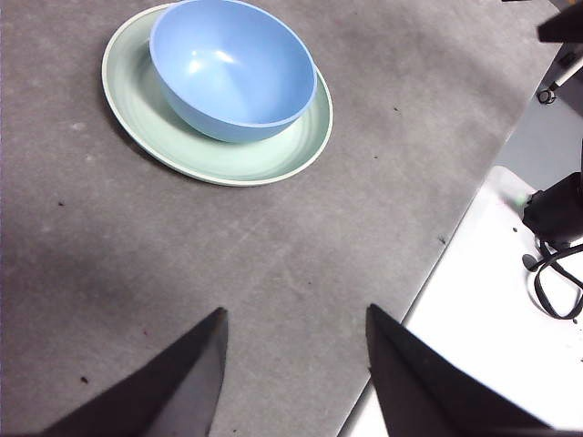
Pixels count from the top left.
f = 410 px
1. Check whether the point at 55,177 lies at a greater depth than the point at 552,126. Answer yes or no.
no
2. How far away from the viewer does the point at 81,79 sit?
34.8 centimeters
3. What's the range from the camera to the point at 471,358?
36.4 centimeters
